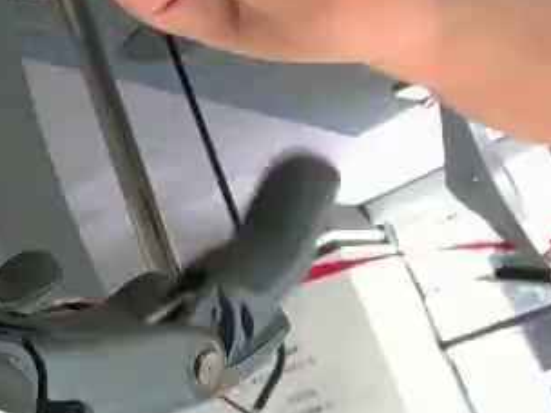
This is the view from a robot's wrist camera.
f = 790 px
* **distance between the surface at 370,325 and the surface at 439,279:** 0.92 m
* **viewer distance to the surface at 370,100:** 3.72 m
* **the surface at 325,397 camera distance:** 5.19 m
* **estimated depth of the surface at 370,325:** 5.12 m
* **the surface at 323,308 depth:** 5.24 m
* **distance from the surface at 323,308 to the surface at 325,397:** 0.55 m
